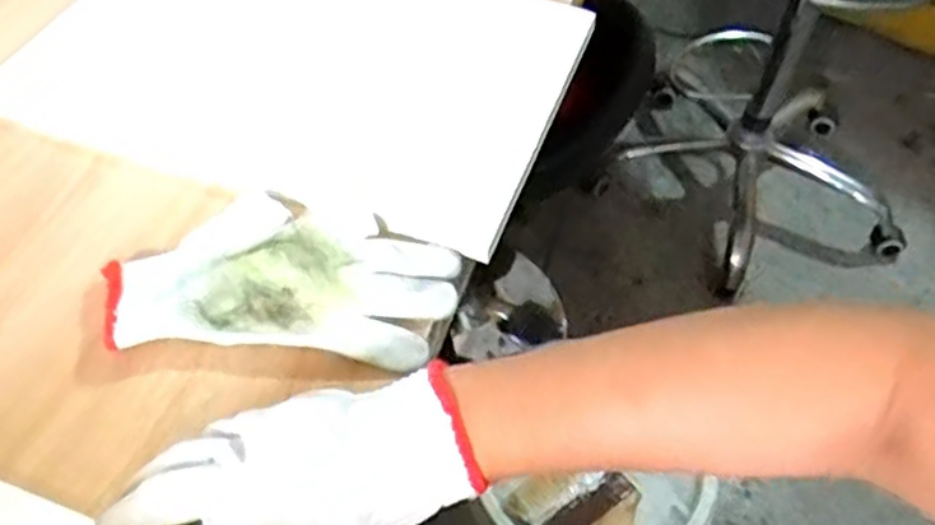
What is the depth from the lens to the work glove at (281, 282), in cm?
48.8
